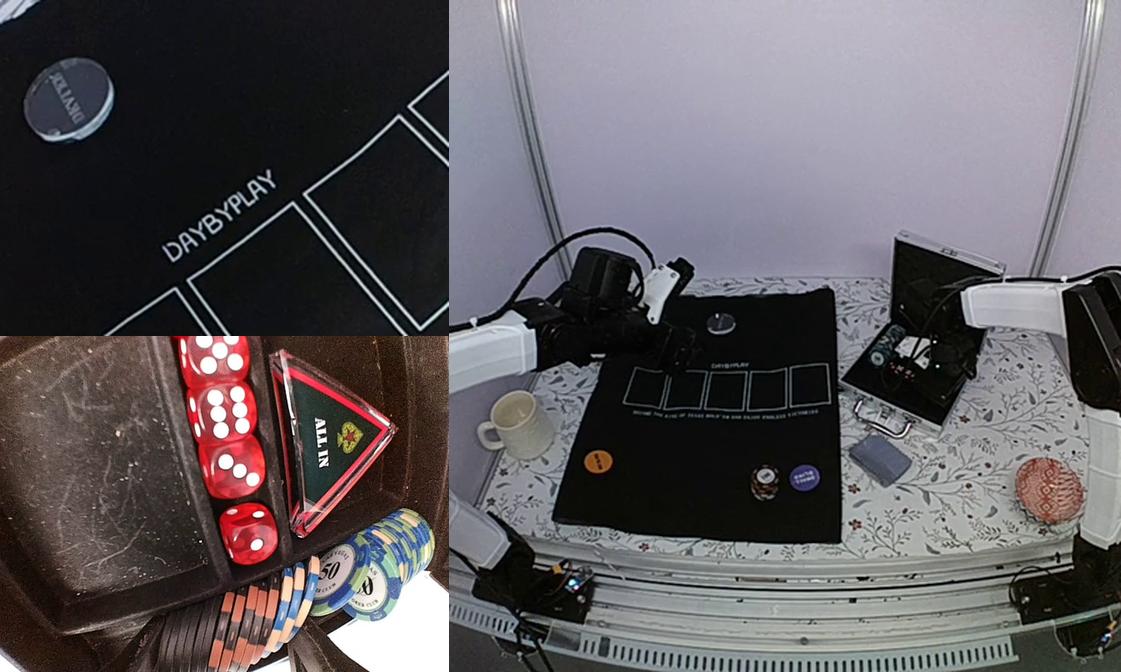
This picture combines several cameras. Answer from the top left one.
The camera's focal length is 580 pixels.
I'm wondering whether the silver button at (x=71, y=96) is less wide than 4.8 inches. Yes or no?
yes
